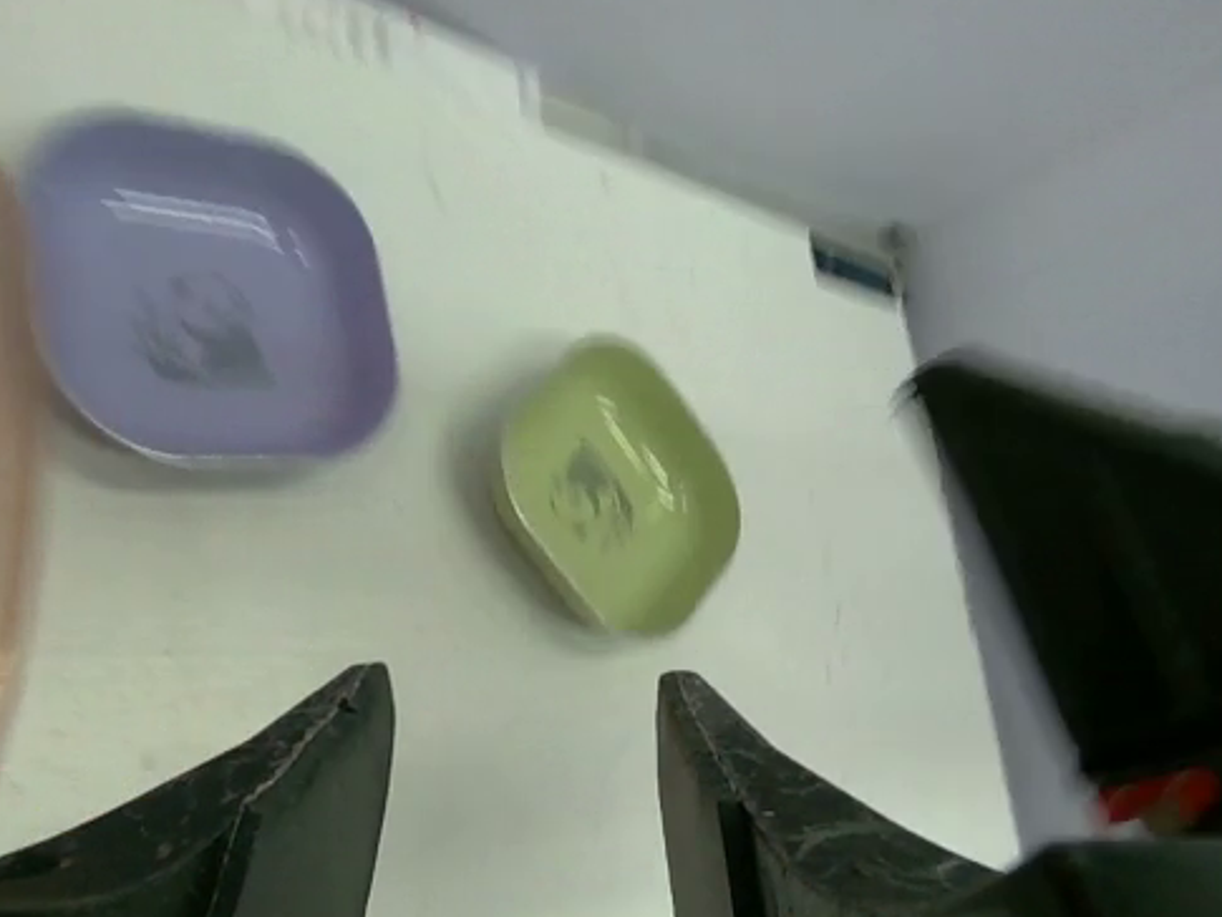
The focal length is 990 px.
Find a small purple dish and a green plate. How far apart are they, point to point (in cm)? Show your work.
Small purple dish: at (212, 316), depth ≈ 41.9 cm
Green plate: at (616, 495), depth ≈ 54.3 cm
Offset across the image ≈ 19.0 cm
Depth offset = 54.3 - 41.9 = 12.4 cm
Distance = √(offset across the image² + depth offset²) = √(19.0² + 12.4²) = 22.7 cm
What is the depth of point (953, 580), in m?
0.747
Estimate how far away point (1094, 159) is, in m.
0.743
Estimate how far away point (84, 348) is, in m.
0.375
